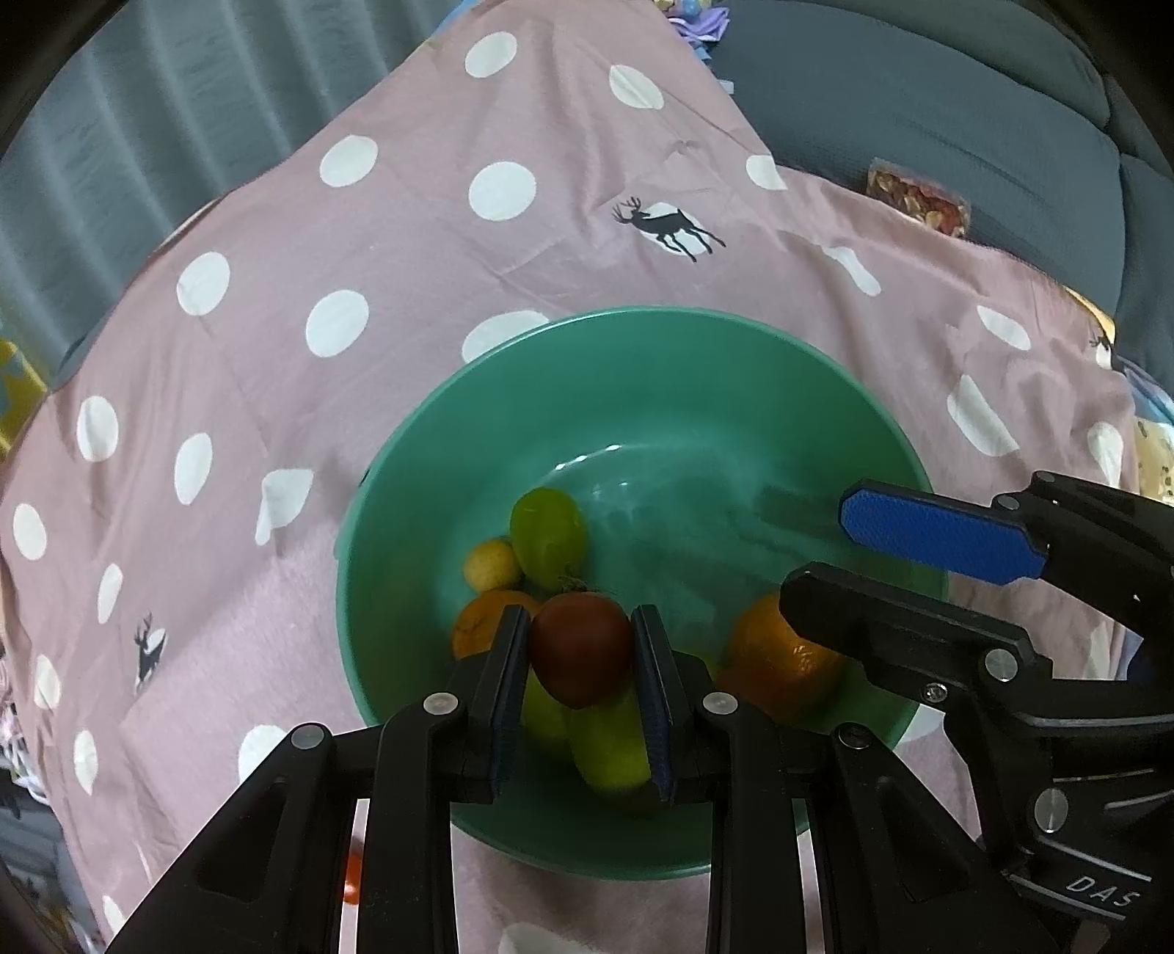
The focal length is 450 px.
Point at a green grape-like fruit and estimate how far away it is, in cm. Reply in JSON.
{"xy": [548, 534], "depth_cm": 19.0}
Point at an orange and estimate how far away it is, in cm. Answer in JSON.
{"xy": [475, 627], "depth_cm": 16.7}
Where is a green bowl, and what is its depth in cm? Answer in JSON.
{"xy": [706, 442], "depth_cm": 21.7}
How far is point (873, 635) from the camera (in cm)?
6.7
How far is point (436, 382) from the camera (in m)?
0.302
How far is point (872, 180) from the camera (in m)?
0.317
